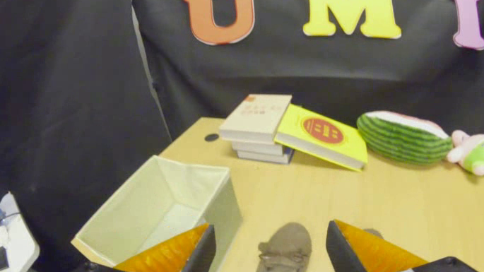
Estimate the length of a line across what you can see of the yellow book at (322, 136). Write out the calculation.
Real size ≈ 26.7 cm
Edges: (280, 121), (366, 153)
Apparent size = √((366 − 280)² + (153 − 121)²) = 92 px
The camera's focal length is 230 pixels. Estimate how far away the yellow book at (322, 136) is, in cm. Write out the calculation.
Depth = focal length × real size / apparent size = 230 × 26.7 / 92 = 66.8 cm
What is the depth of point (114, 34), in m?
0.792
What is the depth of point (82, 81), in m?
0.737
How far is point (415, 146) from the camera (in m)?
0.529
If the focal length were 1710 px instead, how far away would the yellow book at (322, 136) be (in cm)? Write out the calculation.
Depth = focal length × real size / apparent size = 1710 × 26.7 / 92 = 496.3 cm
